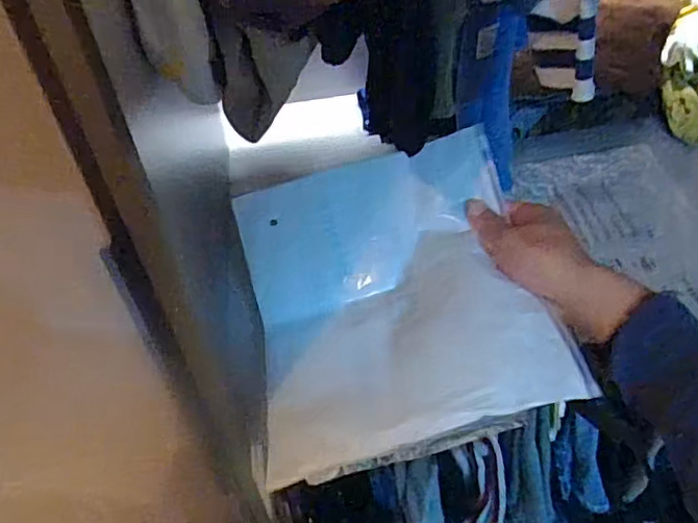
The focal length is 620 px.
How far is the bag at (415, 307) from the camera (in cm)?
52.5
